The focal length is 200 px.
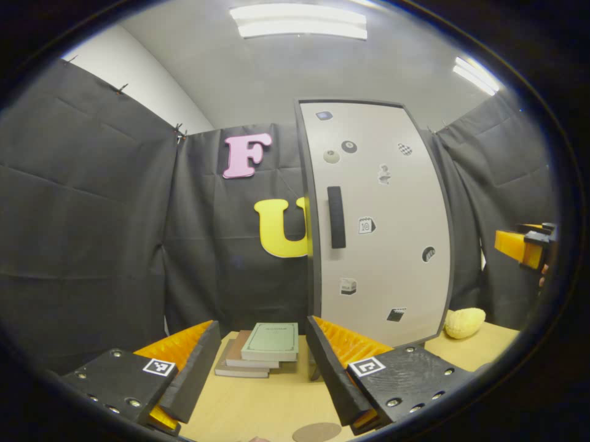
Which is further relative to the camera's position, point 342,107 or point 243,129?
point 243,129

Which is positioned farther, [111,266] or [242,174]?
[242,174]

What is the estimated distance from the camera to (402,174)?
1.528 feet

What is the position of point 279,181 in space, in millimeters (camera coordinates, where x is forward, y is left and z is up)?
(1047, 78, 245)

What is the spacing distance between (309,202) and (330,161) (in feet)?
0.461

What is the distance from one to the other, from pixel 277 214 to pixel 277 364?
753 millimetres

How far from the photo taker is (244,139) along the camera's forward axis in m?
1.143

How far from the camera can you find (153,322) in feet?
2.182

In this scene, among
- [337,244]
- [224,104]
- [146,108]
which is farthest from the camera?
[224,104]

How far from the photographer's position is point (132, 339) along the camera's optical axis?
49.4cm

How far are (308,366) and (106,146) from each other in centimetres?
139.7

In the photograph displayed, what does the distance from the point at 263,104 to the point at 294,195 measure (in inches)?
85.82

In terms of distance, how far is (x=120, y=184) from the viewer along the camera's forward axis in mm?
648

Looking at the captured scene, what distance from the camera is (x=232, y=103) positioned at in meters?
2.197

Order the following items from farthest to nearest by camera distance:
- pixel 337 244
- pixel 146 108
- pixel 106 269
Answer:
pixel 146 108
pixel 106 269
pixel 337 244

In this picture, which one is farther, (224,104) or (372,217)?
(224,104)

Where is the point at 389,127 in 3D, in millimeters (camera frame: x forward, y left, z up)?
(505, -312, 328)

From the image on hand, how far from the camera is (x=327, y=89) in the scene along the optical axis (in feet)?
6.605

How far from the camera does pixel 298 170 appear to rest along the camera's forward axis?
106.2cm

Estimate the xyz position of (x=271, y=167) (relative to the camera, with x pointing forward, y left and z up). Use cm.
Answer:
(107.8, 12.8, 34.5)

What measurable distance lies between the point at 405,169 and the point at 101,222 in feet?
3.719

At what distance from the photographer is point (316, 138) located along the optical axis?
0.501m

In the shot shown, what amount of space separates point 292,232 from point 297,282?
10.95 inches
